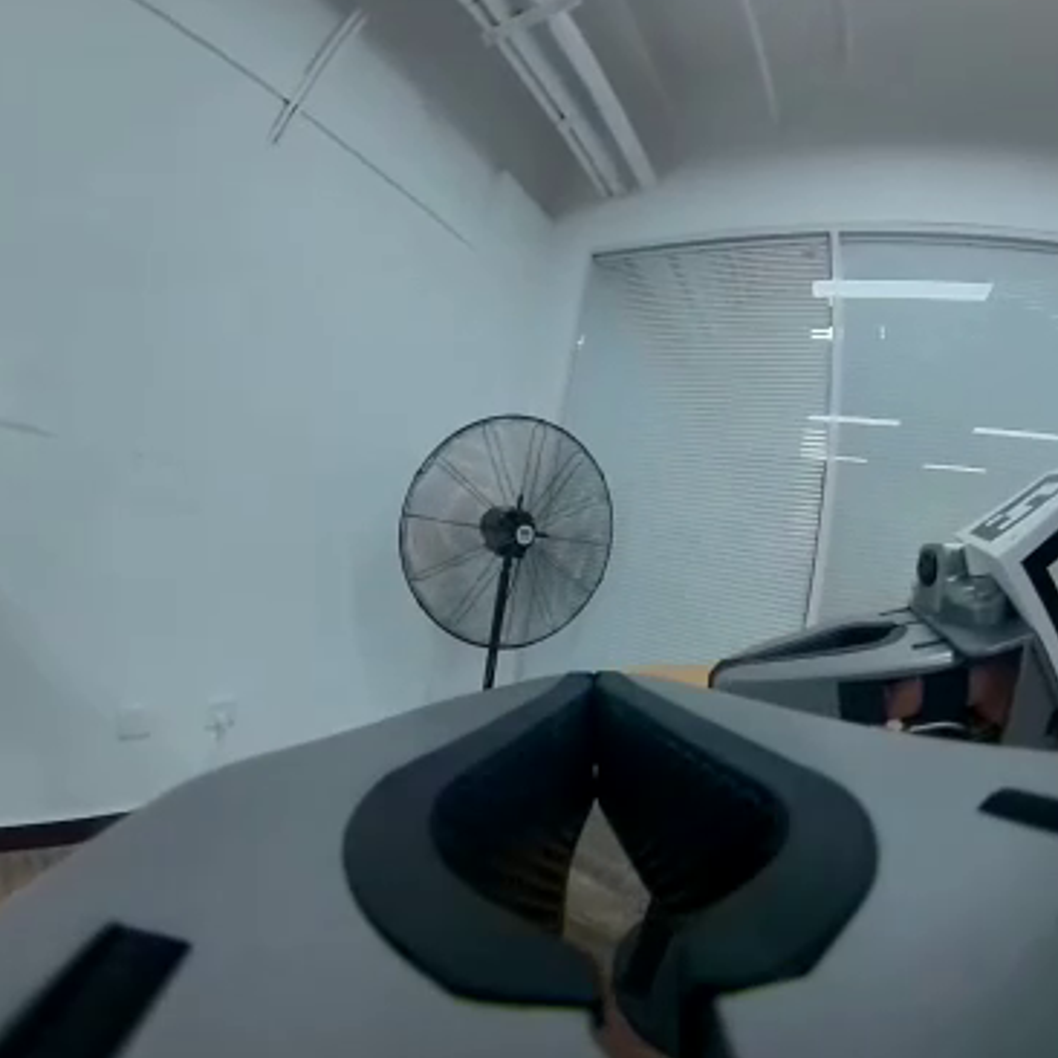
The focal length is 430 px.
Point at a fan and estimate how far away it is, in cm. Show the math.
Location: (507, 518)
Opposite edges: (419, 602), (595, 460)
Apparent size = sqrt((595 - 419)^2 + (602 - 460)^2) = 226 px
Actual size: about 79.0 cm
Depth = focal length * actual size / apparent size = 430 * 79.0 / 226 = 150.3 cm
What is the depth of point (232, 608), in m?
1.042
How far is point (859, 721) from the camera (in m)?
0.145
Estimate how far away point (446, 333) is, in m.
1.723
